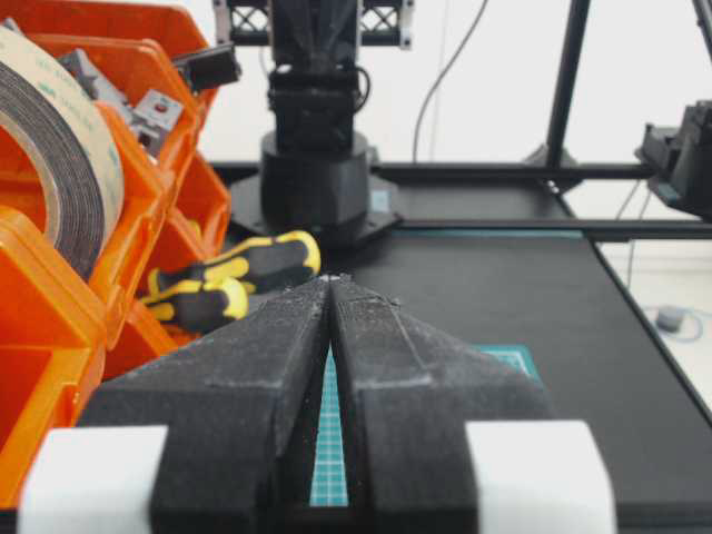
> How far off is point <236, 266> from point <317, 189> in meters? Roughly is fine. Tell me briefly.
Roughly 0.37 m.
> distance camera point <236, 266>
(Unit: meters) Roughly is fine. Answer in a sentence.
The camera is 0.40 m from point <236, 266>.
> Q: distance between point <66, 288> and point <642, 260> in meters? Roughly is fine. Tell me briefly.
roughly 2.38 m
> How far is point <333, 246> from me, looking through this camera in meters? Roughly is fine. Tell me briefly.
0.77 m or so.
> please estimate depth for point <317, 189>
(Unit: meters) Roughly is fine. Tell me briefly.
0.76 m or so.
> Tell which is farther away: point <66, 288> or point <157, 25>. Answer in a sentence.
Point <157, 25>, it's more distant.
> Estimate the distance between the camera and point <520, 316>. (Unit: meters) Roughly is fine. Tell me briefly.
0.13 m.
